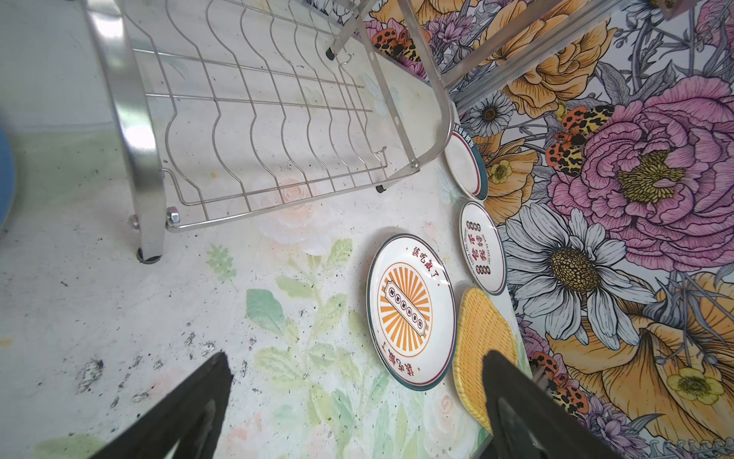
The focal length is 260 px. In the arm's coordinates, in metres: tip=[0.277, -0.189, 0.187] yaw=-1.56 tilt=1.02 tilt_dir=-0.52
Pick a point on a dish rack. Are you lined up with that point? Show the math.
Dish rack: at (243, 118)
Spot straight below the gripper: (228, 344)
Gap right in the image ≈ -0.020 m (measured in the arm's xy plane; from this camera angle, the point appears right of the landing spot)
Gap up in the image ≈ 0.224 m
Image right, in the arm's axes = (cos(yaw), sin(yaw)) = (cos(-1.56), sin(-1.56)) = (0.011, -1.000)
Image up, in the arm's axes = (-sin(yaw), cos(yaw)) = (1.000, 0.011)
Move = gap right · image right + gap up · image up = -0.020 · (0.011, -1.000) + 0.224 · (1.000, 0.011) = (0.224, 0.022) m
Target = tip + move = (0.277, -0.189) + (0.224, 0.022) = (0.501, -0.167) m
Distance to move = √(0.224² + 0.022²) = 0.225 m
Lined up (within 0.02 m)? 0.225 ≥ 0.02, so no
